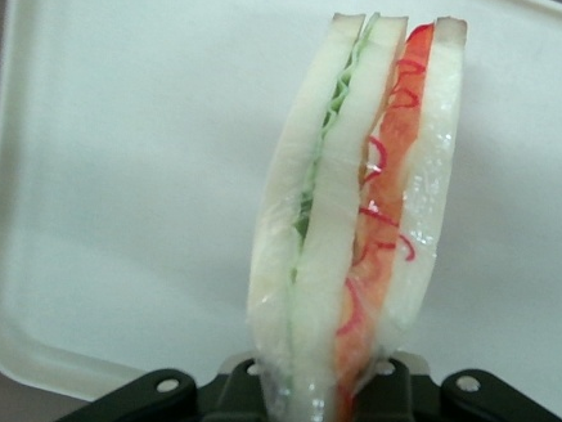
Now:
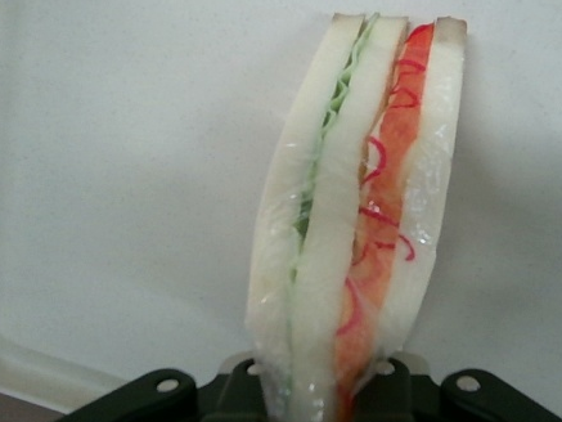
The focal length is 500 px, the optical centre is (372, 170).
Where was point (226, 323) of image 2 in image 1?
[232, 317]
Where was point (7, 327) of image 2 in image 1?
[32, 325]
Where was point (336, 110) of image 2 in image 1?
moved
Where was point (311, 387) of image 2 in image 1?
moved
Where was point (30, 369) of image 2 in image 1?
[53, 362]
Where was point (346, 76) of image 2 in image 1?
moved
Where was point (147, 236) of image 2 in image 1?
[165, 245]
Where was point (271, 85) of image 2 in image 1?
[276, 124]
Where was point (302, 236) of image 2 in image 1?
moved
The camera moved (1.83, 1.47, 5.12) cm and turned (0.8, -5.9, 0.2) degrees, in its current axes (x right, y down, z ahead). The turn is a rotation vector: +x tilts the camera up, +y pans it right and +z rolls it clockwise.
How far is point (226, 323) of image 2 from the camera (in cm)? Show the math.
Match in image 1: (232, 317)
Lens distortion: small
Without the rotation = (232, 317) rotated by (-0.8, 5.9, -0.2) degrees = (286, 322)
Parallax in x = 286 - 226 = 60 px
Pixels from centre = 286 - 372 = -86 px
Depth = (focal length * move right - pixels from centre * move ahead) / parallax = (500 * 1.83 - (-86) * 5.12) / 60 = (915 - (-440.32)) / 60 = 1355.32 / 60 = 22.6 cm
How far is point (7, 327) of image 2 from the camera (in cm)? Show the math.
Match in image 1: (32, 325)
Lens distortion: small
Without the rotation = (32, 325) rotated by (-0.8, 5.9, -0.2) degrees = (102, 324)
Parallax in x = 102 - 7 = 95 px
Pixels from centre = 102 - 372 = -270 px
Depth = (focal length * move right - pixels from centre * move ahead) / parallax = (500 * 1.83 - (-270) * 5.12) / 95 = (915 - (-1382.4)) / 95 = 2297.4 / 95 = 24.2 cm
